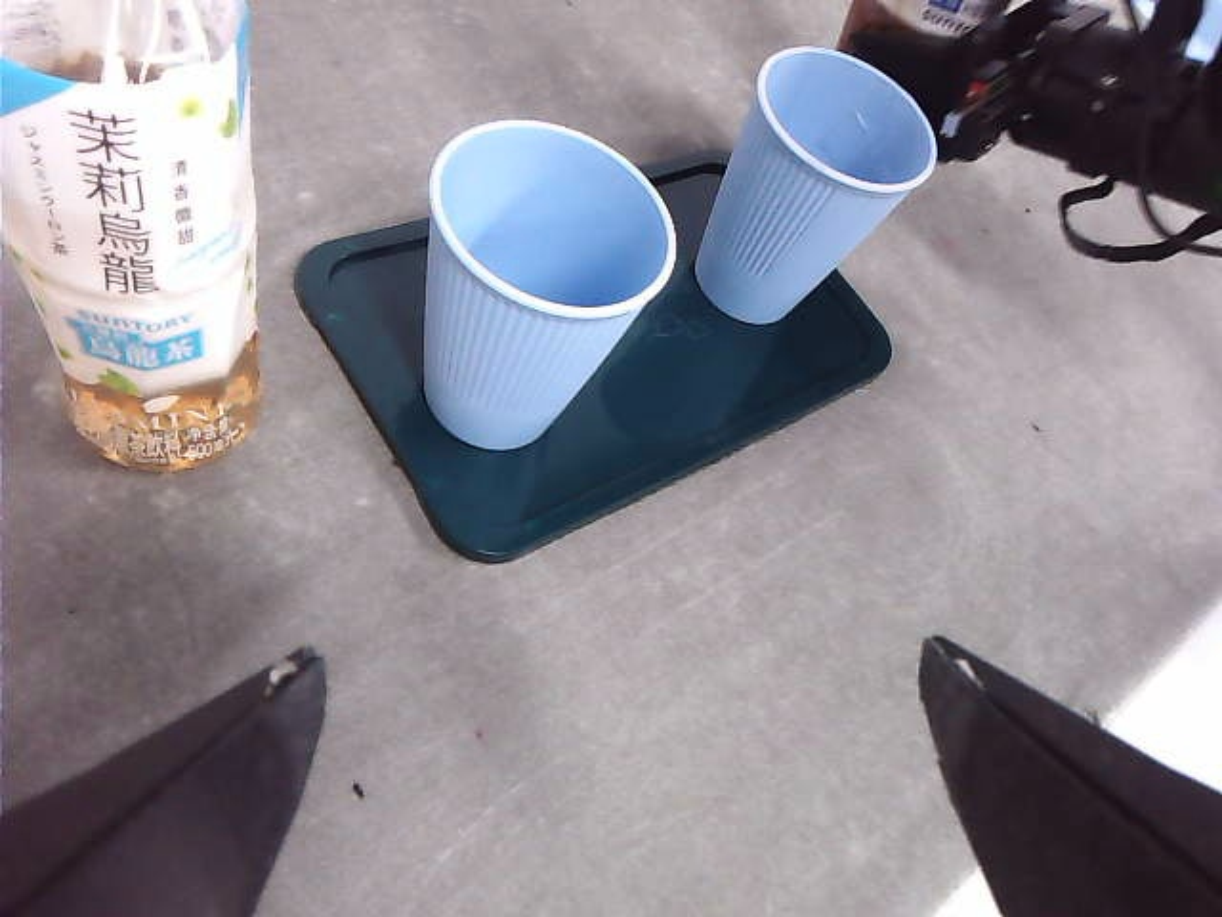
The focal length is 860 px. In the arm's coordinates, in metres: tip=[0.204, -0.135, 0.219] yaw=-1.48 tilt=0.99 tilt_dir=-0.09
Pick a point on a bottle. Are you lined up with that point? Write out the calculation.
Bottle: at (125, 113)
Where the gripper would land if lowered vertically: (463, 894)
Gap right in the picture ≈ -0.105 m
Gap up in the picture ≈ 0.121 m
Picture right, in the arm's axes = (cos(yaw), sin(yaw)) = (cos(-1.48), sin(-1.48)) = (0.091, -0.996)
Picture up, in the arm's axes = (-sin(yaw), cos(yaw)) = (0.996, 0.091)
Move = gap right × picture right + gap up × picture up = -0.105 × (0.091, -0.996) + 0.121 × (0.996, 0.091) = (0.111, 0.116) m
Goal = tip + move = (0.204, -0.135) + (0.111, 0.116) = (0.315, -0.019) m
Length of the move = √(0.111² + 0.116²) = 0.161 m
Lined up (within 0.02 m)? 0.161 ≥ 0.02, so no
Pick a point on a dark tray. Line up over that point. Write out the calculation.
Dark tray: at (694, 383)
Where the gripper would land if lowered vertically: (463, 894)
Gap right in the picture ≈ 0.084 m
Gap up in the picture ≈ 0.220 m
Picture right, in the arm's axes = (cos(yaw), sin(yaw)) = (cos(-1.48), sin(-1.48)) = (0.091, -0.996)
Picture up, in the arm's axes = (-sin(yaw), cos(yaw)) = (0.996, 0.091)
Move = gap right × picture right + gap up × picture up = 0.084 × (0.091, -0.996) + 0.220 × (0.996, 0.091) = (0.227, -0.064) m
Goal = tip + move = (0.204, -0.135) + (0.227, -0.064) = (0.431, -0.199) m
Length of the move = √(0.227² + (-0.064)²) = 0.236 m
Lined up already (within 0.02 m)? 0.236 ≥ 0.02, so no
